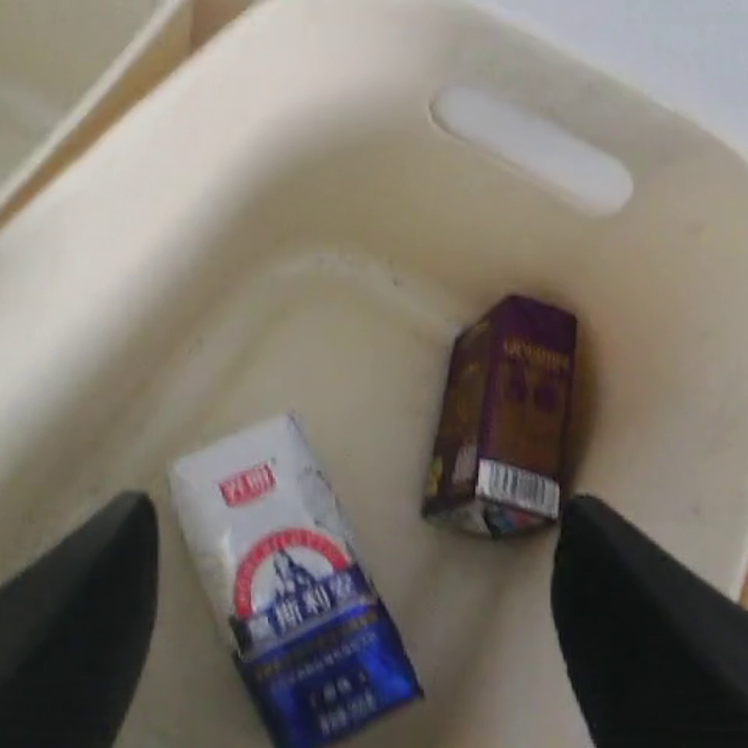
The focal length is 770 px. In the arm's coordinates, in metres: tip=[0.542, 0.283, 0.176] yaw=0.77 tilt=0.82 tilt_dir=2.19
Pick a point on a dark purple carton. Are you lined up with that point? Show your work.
Dark purple carton: at (496, 466)
Spot straight below the gripper: (289, 629)
Error right in the picture ≈ 0.068 m
Error up in the picture ≈ 0.053 m
Picture right, in the arm's axes = (cos(yaw), sin(yaw)) = (cos(0.77), sin(0.77)) = (0.718, 0.696)
Picture up, in the arm's axes = (-sin(yaw), cos(yaw)) = (-0.696, 0.718)
Move = error right × picture right + error up × picture up = 0.068 × (0.718, 0.696) + 0.053 × (-0.696, 0.718) = (0.012, 0.085) m
Goal = tip + move = (0.542, 0.283) + (0.012, 0.085) = (0.554, 0.368) m
Distance to move = √(0.012² + 0.085²) = 0.086 m
Lined up (within 0.02 m)? 0.086 ≥ 0.02, so no
